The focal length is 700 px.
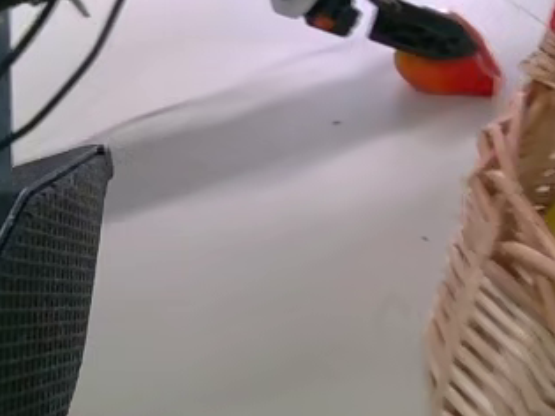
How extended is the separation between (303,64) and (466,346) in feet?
0.937

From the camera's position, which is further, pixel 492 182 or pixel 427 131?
pixel 427 131

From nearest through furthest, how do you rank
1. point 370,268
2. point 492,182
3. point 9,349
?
point 9,349 < point 492,182 < point 370,268

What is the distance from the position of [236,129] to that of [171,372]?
6.84 inches

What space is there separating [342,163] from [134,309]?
0.143 meters

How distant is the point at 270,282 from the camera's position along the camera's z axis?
1.051 ft

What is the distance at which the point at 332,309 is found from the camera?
307 millimetres

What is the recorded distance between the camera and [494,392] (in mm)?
217

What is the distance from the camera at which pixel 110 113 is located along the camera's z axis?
1.414ft

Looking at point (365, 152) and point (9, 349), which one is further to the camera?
point (365, 152)

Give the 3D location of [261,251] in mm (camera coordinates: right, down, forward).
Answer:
(-7, 20, 336)

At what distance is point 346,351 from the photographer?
29.1 cm

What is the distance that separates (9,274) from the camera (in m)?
0.069

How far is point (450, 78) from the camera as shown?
415 millimetres

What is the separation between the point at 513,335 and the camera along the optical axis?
20.2cm

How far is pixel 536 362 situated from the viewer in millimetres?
195

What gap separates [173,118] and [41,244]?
35.7 centimetres

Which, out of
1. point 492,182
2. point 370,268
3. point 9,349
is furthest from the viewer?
point 370,268

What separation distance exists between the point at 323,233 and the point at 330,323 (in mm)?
57

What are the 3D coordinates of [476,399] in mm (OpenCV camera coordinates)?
(63, 60, 227)

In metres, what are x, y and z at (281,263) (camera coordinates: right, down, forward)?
(0.002, 0.025, 0.329)

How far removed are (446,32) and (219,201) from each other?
16.2 centimetres

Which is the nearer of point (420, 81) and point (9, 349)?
point (9, 349)
